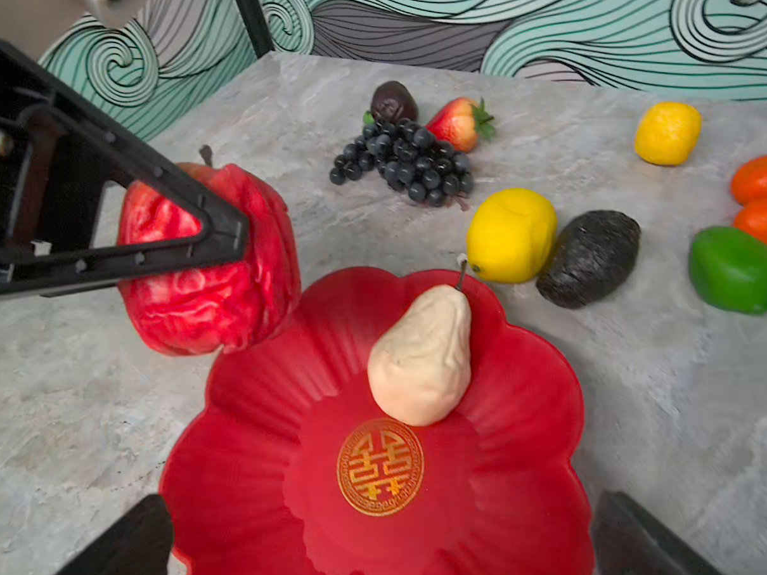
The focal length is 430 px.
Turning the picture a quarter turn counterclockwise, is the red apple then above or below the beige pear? below
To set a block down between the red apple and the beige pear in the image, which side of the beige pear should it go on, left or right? left
